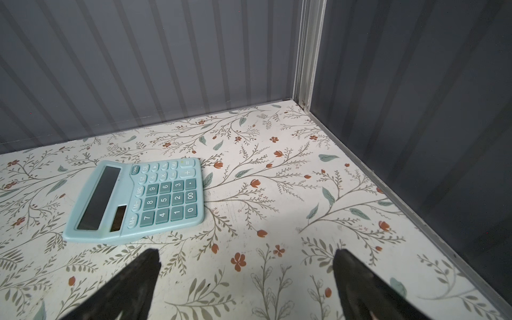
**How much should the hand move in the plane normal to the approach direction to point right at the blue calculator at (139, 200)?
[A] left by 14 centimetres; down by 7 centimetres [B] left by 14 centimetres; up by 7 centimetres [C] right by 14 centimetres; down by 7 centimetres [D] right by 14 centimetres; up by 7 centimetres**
A

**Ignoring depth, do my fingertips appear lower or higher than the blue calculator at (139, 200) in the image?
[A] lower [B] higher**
A

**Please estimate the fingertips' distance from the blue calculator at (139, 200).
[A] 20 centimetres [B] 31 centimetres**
A

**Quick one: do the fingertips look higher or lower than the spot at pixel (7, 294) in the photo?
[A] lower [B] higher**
B

